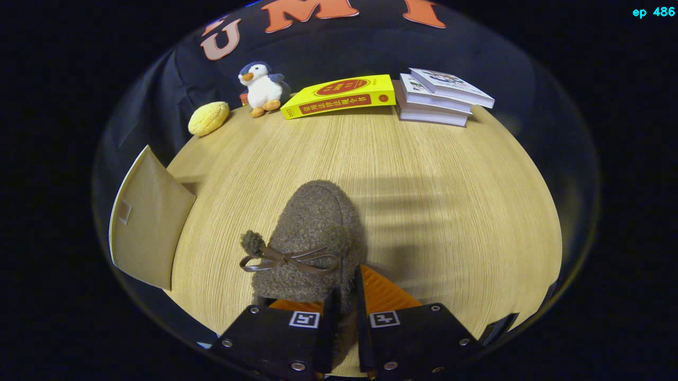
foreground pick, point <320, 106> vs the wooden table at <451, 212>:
The wooden table at <451, 212>.
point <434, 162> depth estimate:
23 cm.
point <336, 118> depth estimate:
33 cm.
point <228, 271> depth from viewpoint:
17 cm.
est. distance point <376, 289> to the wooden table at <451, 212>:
14 cm.
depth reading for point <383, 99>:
28 cm.
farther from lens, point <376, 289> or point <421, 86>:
Point <421, 86>.
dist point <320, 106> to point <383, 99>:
13 cm.
